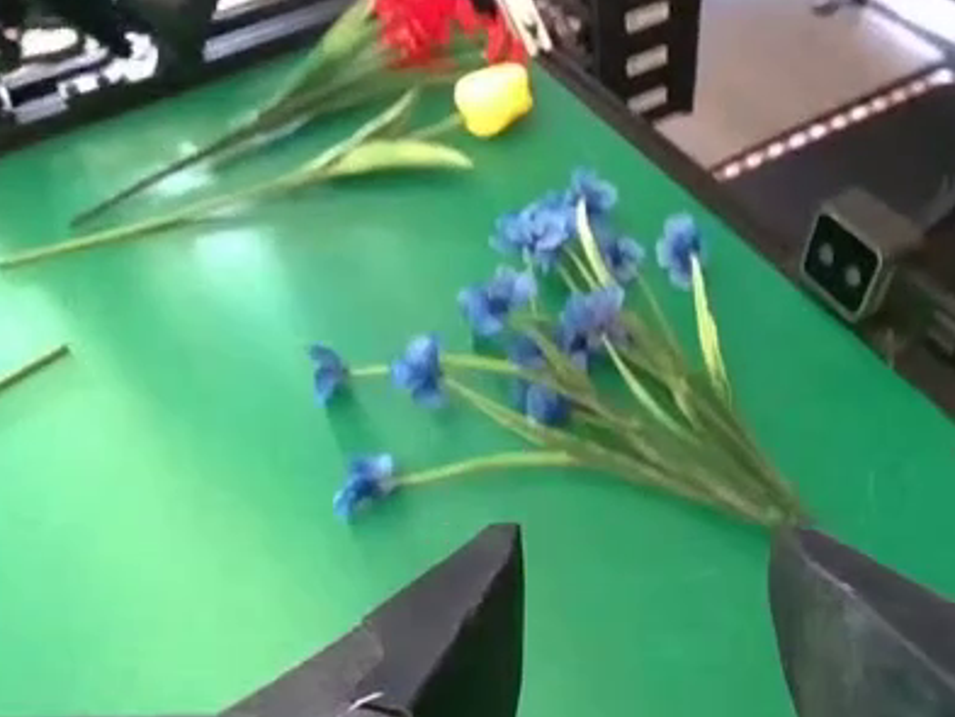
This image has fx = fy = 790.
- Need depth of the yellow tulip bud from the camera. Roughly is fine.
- 492mm
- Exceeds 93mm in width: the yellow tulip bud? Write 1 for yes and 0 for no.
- 0
